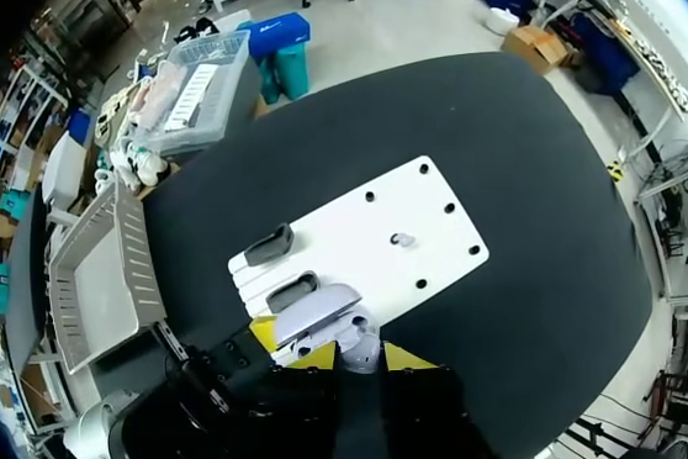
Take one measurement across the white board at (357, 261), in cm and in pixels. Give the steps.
Actual size ≈ 15.6 cm
Edge pixels: (327, 205), (389, 320)
Size in the image = √((389 − 327)² + (320 − 205)²) = 131 px
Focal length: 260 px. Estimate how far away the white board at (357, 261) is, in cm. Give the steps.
Depth = focal length × actual size / size in the image = 260 × 15.6 / 131 = 31.0 cm
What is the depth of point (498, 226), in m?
0.315
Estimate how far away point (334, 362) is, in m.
0.095
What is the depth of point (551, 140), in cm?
34.2
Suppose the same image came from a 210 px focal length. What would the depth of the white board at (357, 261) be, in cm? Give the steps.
Depth = focal length × actual size / size in the image = 210 × 15.6 / 131 = 25.0 cm
